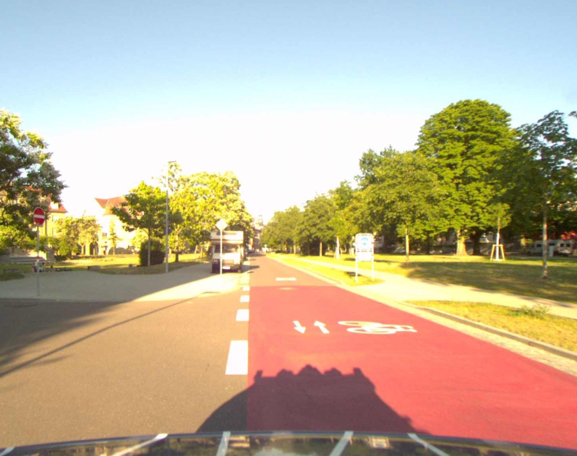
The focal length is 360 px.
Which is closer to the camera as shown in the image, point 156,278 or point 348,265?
point 156,278

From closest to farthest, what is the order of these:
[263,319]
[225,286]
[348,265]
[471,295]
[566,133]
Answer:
[263,319] < [471,295] < [566,133] < [225,286] < [348,265]

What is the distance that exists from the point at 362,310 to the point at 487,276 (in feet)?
30.7

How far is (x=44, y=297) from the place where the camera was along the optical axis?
35.9ft

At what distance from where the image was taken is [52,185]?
1731cm

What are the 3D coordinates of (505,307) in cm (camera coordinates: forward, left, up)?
(1003, -527, -205)

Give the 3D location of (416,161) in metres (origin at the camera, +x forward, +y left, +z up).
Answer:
(24.62, -7.64, 4.02)

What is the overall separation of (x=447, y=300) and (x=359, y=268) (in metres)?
14.4

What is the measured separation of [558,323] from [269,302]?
6.45 meters

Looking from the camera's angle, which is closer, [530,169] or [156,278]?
[530,169]

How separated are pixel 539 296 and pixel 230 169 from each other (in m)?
56.0

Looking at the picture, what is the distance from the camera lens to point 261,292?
1348 centimetres

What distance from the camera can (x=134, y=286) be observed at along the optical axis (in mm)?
14672

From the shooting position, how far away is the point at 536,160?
14.8 metres

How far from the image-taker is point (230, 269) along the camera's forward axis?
2278 centimetres

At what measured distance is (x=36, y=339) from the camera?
5.77m

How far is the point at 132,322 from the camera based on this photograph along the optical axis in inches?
294

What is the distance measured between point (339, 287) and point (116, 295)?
9168 millimetres

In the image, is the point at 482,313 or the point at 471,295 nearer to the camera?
the point at 482,313

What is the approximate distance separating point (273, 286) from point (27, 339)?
36.2 feet

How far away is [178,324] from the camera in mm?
7394

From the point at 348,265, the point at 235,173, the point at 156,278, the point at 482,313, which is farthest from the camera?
the point at 235,173

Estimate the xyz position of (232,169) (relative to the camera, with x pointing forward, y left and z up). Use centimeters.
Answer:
(6412, 1038, 1024)
